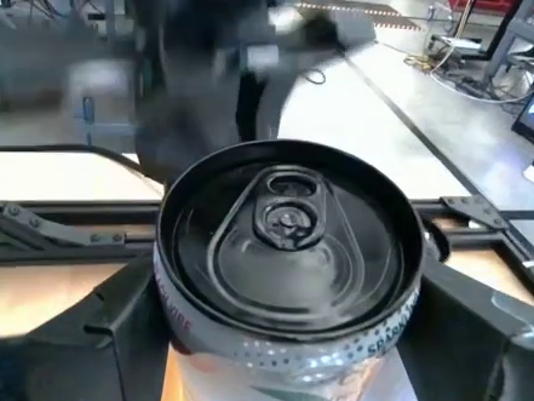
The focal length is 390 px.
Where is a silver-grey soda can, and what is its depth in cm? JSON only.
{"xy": [290, 247], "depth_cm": 8.1}
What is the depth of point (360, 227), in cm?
8.6
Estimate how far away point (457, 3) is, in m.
4.196
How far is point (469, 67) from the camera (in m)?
3.657
